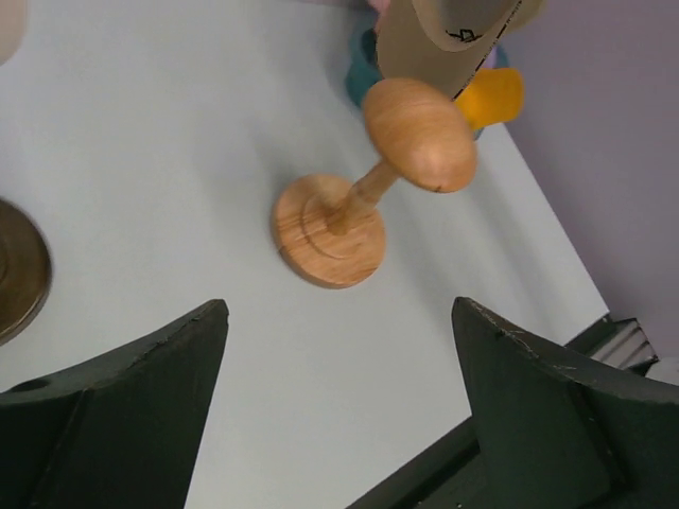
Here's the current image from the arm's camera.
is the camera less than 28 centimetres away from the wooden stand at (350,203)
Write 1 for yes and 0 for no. 0
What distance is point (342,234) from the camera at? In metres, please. ~0.520 metres
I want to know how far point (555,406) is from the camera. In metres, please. ~0.078 metres
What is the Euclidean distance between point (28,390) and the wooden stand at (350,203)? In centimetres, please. ~41.8 centimetres
